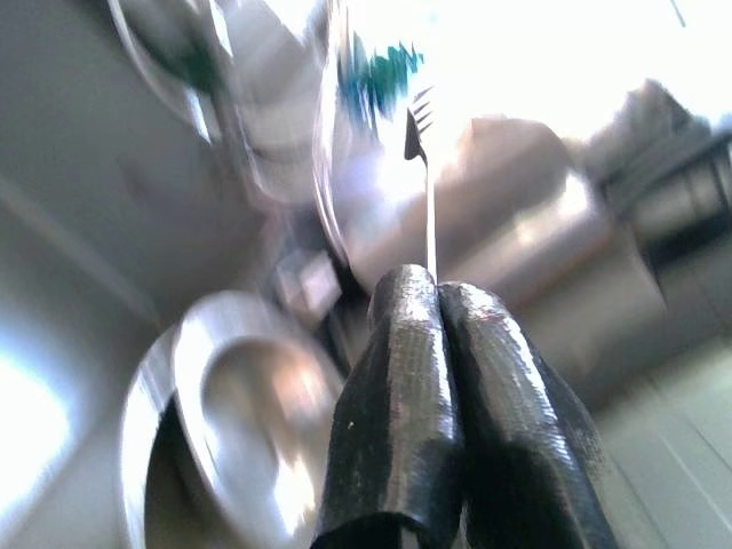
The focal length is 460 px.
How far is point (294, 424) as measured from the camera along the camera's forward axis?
10.41 inches

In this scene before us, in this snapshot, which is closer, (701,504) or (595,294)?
(595,294)

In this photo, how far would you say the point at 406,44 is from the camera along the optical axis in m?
0.39

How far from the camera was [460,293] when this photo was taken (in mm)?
82

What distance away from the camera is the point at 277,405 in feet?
0.87

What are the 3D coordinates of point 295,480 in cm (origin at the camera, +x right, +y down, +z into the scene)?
(-3.8, 11.4, 24.7)

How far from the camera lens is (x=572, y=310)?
34.8cm

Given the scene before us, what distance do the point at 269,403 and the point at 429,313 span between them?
212mm

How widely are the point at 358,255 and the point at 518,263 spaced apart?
16.8cm

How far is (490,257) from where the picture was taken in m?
0.36

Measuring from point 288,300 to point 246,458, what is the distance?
15.6 centimetres

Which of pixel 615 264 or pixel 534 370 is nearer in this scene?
pixel 534 370

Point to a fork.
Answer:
(422, 137)

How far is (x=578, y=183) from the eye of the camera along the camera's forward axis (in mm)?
351

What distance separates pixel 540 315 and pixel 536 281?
0.03 m

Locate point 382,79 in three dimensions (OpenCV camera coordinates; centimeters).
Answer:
(1.4, -15.8, 37.5)

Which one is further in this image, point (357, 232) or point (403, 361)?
point (357, 232)

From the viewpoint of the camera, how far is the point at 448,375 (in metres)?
0.06
